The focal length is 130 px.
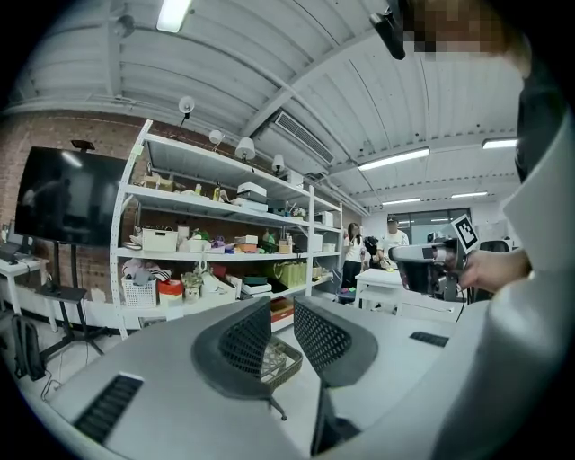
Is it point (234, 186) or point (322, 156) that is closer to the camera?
point (234, 186)

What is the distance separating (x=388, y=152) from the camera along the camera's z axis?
188.7 centimetres

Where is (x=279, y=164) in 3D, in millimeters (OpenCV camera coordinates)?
(-51, -785, 1555)

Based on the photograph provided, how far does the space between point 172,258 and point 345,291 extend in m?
2.147

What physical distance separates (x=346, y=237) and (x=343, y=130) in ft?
6.156

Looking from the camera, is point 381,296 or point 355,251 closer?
point 381,296

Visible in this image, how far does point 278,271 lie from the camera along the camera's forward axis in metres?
1.632

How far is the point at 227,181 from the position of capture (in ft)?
4.987

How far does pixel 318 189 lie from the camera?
3189mm

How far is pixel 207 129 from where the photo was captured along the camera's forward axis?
1.406 meters

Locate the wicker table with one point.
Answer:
(279, 360)

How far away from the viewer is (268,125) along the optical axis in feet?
4.992

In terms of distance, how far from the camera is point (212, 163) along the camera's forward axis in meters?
1.077

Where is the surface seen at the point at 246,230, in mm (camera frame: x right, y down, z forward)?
(-524, 16, 1859)

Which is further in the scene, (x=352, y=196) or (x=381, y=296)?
(x=352, y=196)

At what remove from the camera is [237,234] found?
69.67 inches

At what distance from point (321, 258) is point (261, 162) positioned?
2109 millimetres

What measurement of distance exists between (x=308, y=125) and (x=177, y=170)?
1858 mm
